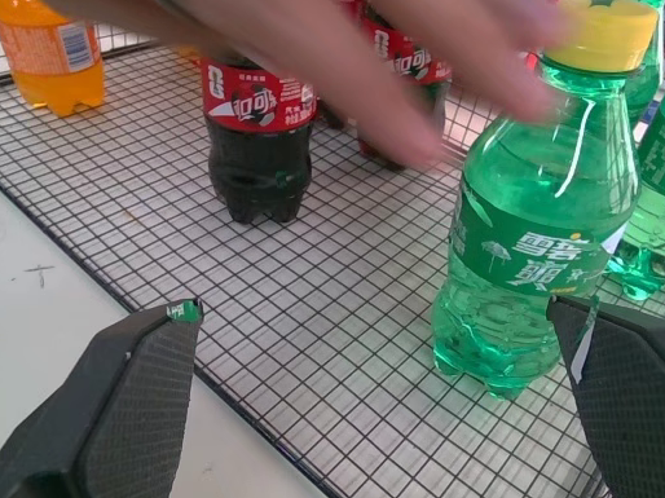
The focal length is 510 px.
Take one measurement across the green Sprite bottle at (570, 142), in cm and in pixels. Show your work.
True span ≈ 16.4 cm
Edge pixels: (454, 375), (640, 3)
Apparent span = sqrt((640 - 454)^2 + (375 - 3)^2) = 416 px
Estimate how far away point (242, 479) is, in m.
0.209
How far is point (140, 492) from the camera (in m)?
0.070
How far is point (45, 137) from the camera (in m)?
0.371
